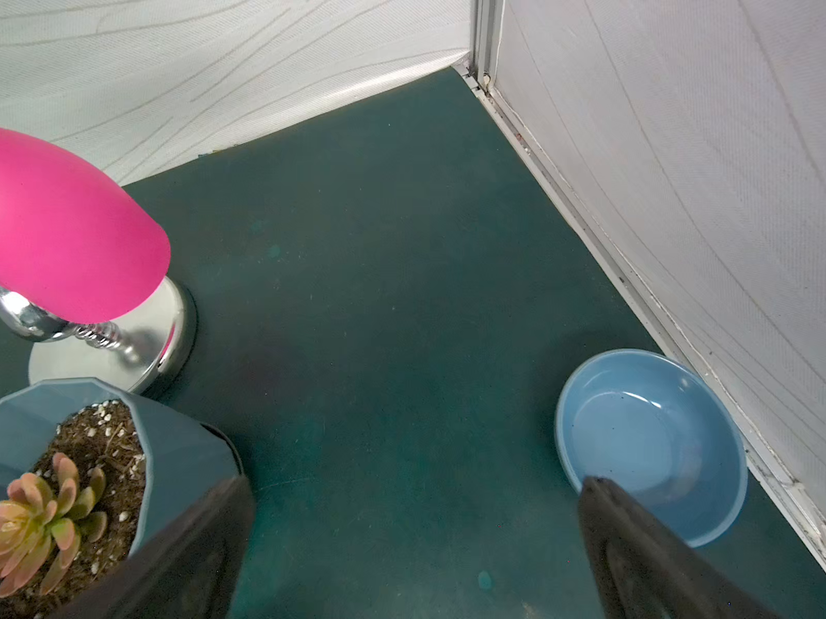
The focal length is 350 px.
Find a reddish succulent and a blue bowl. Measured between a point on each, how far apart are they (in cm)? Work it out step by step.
Reddish succulent: at (40, 519), depth ≈ 18.9 cm
Blue bowl: at (646, 428), depth ≈ 27.6 cm
Gap in the image plane ≈ 39.2 cm
Depth gap = 27.6 - 18.9 = 8.7 cm
Total distance = √(gap in the image plane² + depth gap²) = √(39.2² + 8.7²) = 40.2 cm
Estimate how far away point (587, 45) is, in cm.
33.5
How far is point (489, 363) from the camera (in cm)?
31.7
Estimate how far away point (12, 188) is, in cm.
16.2
